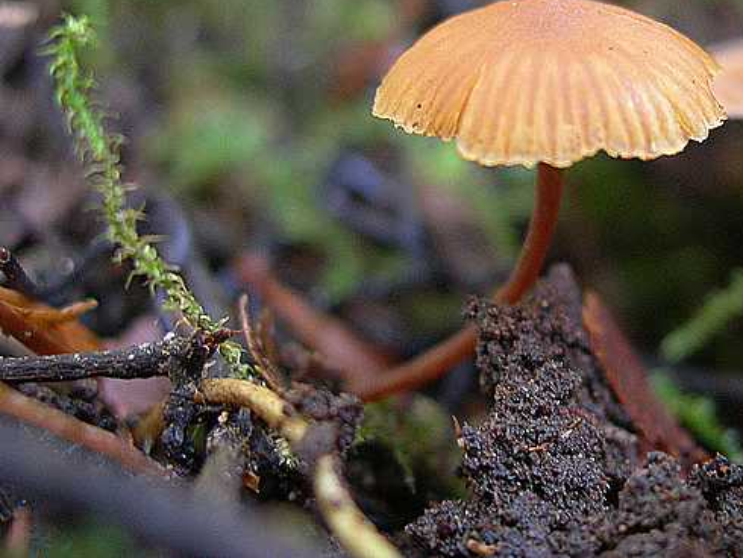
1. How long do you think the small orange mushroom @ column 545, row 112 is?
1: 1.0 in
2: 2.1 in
1
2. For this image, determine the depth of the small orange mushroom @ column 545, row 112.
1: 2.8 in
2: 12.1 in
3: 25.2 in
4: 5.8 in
1
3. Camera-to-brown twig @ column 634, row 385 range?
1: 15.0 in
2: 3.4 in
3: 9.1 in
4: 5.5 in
2
